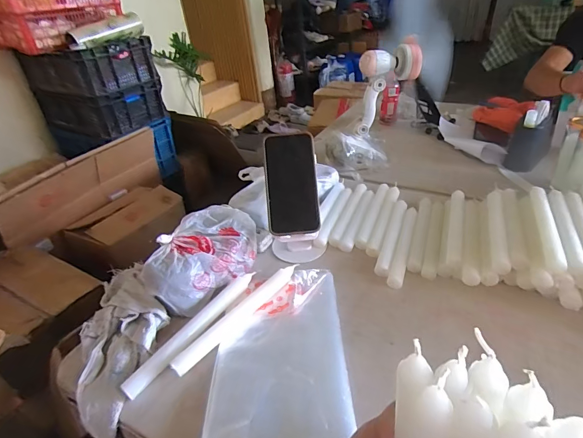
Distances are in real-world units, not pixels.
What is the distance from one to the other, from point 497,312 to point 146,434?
17.64 inches

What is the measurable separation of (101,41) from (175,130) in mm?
554

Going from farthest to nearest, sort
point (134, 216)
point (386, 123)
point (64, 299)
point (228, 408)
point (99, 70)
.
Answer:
point (99, 70), point (134, 216), point (64, 299), point (386, 123), point (228, 408)

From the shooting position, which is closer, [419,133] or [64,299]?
[419,133]

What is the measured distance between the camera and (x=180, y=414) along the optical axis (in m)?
0.418

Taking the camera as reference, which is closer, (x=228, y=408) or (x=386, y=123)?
(x=228, y=408)

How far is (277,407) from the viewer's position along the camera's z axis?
1.308 ft

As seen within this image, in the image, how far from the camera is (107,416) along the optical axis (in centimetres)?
42.6

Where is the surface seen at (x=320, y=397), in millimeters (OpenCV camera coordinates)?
(33, 195, 402)

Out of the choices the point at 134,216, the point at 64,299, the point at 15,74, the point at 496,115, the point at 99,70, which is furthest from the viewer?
the point at 15,74

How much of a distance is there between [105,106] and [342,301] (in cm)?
165.9

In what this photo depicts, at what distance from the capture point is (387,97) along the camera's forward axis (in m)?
1.064

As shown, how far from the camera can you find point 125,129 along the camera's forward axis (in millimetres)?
1807

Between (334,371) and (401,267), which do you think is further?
(401,267)

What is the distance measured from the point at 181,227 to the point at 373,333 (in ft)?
1.085

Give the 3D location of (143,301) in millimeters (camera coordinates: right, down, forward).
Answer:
(-211, 118, 535)

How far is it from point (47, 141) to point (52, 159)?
0.563 m

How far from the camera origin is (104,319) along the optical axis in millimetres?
530

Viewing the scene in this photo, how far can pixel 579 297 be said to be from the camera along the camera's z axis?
0.439 metres

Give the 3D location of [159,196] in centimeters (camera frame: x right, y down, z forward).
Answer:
(-57.3, -9.8, 161.2)

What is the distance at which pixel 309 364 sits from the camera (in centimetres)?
43.5

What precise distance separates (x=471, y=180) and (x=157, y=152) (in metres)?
1.646

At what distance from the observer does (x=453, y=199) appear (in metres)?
0.653
